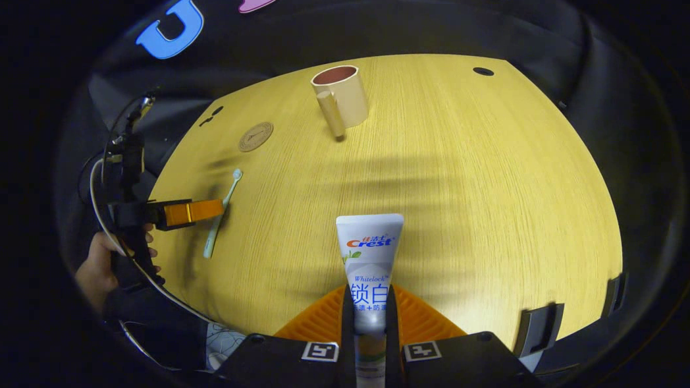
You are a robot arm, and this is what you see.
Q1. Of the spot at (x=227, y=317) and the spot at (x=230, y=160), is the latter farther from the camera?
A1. Yes.

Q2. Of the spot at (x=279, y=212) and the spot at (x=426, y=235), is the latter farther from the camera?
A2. No.

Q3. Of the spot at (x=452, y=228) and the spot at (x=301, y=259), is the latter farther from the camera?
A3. Yes.

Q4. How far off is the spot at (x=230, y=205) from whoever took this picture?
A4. Approximately 0.342 meters.

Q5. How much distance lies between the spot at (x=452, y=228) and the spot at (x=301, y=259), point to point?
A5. Approximately 0.189 meters.

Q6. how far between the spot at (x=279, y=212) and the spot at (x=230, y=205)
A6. Approximately 0.118 meters.

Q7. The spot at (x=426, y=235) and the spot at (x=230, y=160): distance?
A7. Approximately 0.418 meters.

